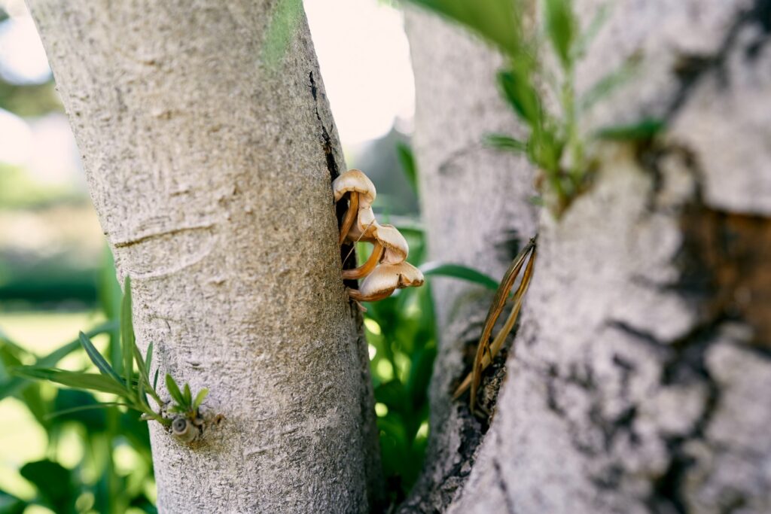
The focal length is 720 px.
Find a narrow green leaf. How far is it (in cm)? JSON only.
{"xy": [71, 378], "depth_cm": 30.2}
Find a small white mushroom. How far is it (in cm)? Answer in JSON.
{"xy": [387, 281], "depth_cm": 34.2}
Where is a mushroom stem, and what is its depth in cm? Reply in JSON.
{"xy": [349, 216], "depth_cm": 33.2}
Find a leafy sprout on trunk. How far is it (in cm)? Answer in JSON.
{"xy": [127, 378], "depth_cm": 30.7}
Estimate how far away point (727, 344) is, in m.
0.221
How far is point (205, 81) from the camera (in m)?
0.272
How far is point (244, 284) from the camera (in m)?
0.292
